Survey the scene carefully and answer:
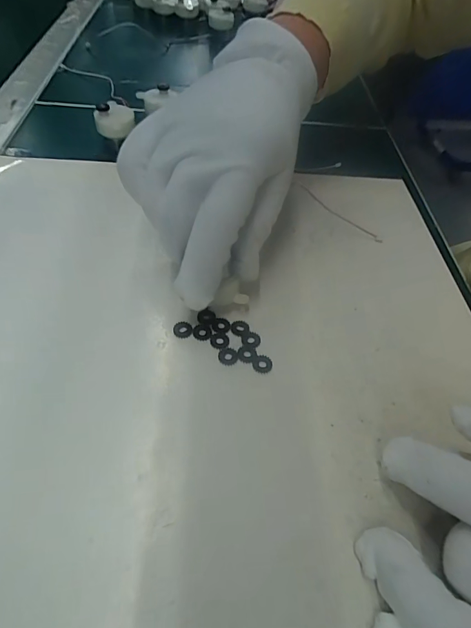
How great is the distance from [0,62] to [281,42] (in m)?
1.440

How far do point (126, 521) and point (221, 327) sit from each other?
4.39 inches

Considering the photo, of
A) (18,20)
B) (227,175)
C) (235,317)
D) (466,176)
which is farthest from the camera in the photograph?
(466,176)

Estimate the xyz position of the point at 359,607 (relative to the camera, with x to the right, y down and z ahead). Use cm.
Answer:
(4.7, 11.3, 13.9)

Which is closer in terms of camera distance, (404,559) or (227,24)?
(404,559)

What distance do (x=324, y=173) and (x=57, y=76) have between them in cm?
30.4

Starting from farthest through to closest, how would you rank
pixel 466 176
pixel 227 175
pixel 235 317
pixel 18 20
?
pixel 466 176 > pixel 18 20 > pixel 235 317 > pixel 227 175

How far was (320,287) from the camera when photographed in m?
0.254

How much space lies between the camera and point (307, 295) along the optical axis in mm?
247

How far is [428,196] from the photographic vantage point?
1718 mm

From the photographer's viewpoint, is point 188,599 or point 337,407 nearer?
point 188,599

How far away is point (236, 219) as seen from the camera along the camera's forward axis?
198mm

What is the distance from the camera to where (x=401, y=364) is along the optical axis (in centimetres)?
21.3

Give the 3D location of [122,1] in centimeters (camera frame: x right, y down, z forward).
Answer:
(-17.1, -46.5, 59.4)

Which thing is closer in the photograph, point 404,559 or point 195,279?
point 404,559

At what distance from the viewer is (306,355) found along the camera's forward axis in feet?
0.702

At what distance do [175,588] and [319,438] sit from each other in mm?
90

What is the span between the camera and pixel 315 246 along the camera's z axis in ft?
0.916

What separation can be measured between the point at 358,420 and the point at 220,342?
0.274 feet

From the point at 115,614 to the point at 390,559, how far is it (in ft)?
0.342

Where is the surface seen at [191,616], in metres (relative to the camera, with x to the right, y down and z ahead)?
(-0.017, 0.113, 0.131)

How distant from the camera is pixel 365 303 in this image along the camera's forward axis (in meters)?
0.242

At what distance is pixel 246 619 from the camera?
133 millimetres
